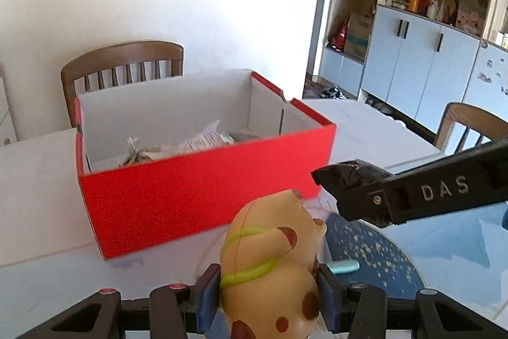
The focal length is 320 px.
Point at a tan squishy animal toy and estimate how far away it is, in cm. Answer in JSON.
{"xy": [267, 286], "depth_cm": 11.5}
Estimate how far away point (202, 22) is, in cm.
104.8
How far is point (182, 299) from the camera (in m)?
0.101
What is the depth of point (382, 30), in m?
2.217
